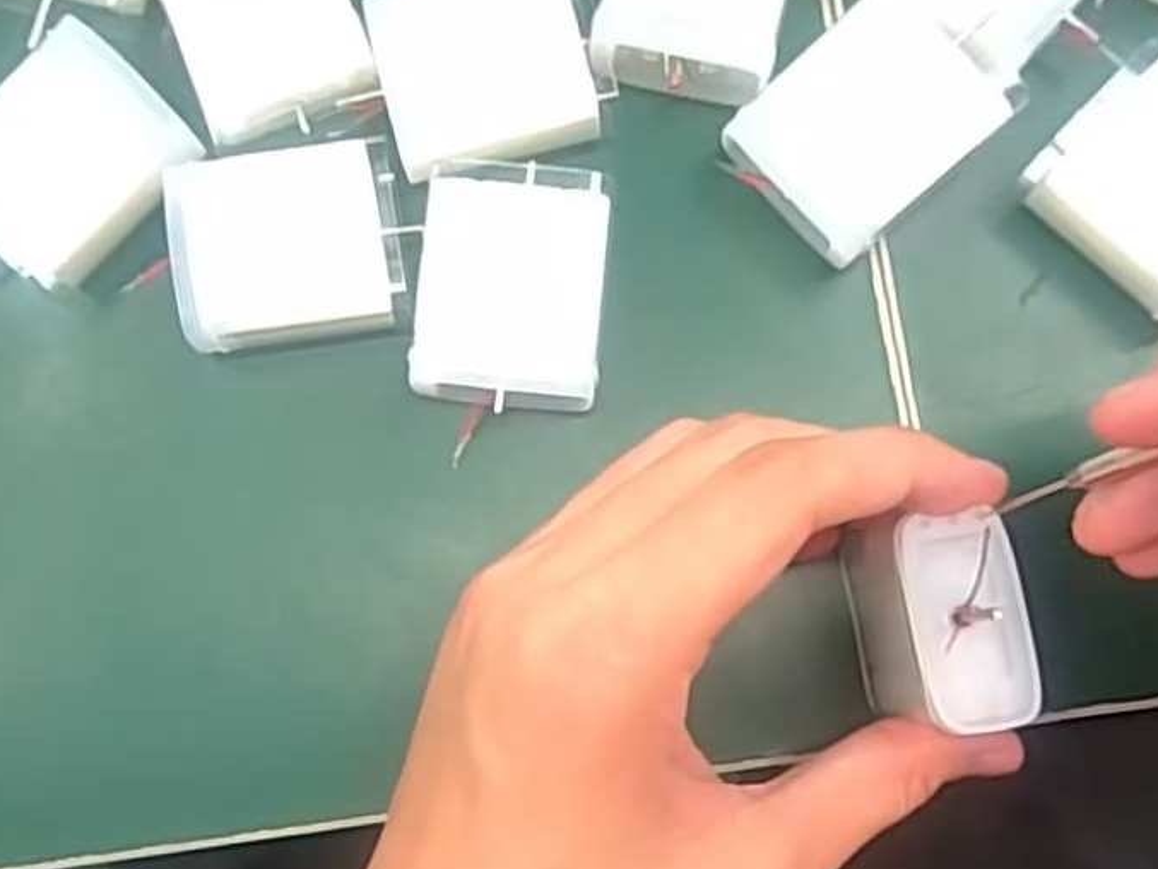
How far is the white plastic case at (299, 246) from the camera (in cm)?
25.9
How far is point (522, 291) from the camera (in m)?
0.250
